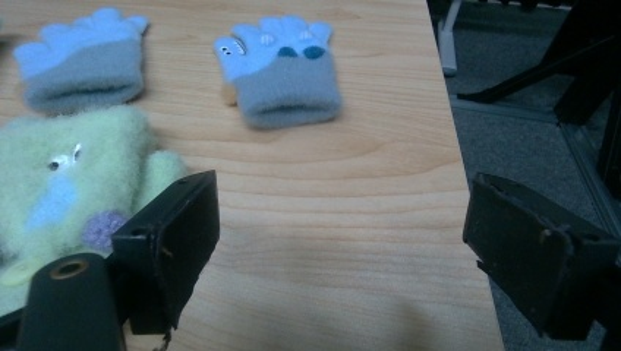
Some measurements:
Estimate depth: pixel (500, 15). The camera is 67.3 inches from pixel (500, 15).
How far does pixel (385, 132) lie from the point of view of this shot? Close to 7.0 inches.
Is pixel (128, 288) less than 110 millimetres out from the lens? Yes
